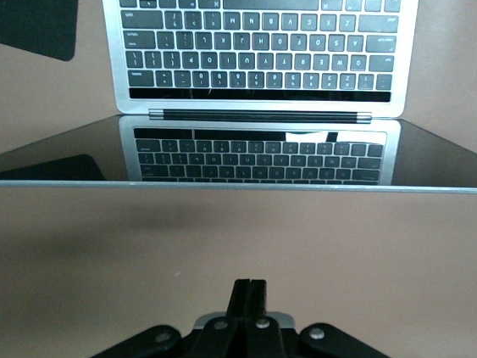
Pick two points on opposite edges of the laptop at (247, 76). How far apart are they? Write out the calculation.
Physical size: about 30.4 cm
Edge pixels: (113, 76), (407, 76)
Apparent size = 407 - 113 = 294 px
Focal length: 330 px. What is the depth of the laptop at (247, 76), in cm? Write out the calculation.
Distance from the camera = focal length * physical size / apparent size = 330 * 30.4 / 294 = 34.1 cm
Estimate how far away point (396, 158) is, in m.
0.240
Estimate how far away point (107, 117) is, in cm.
35.2
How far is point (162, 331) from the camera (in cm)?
11.0
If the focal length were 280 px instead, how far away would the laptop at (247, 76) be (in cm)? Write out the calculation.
Distance from the camera = focal length * physical size / apparent size = 280 * 30.4 / 294 = 29.0 cm
